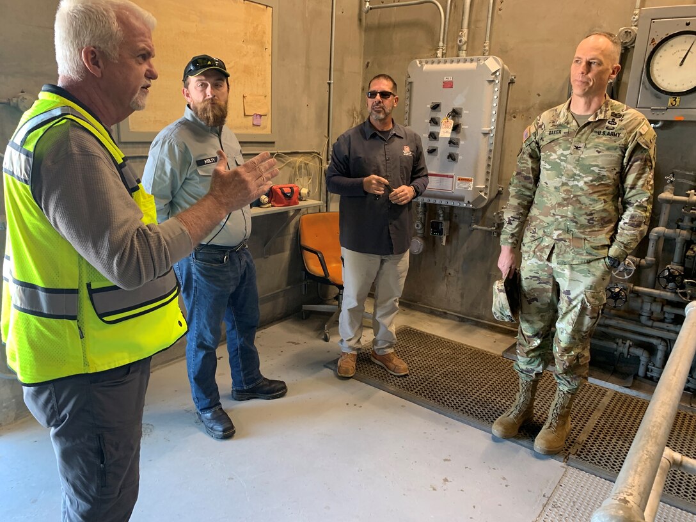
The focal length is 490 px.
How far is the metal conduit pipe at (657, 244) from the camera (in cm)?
284.4
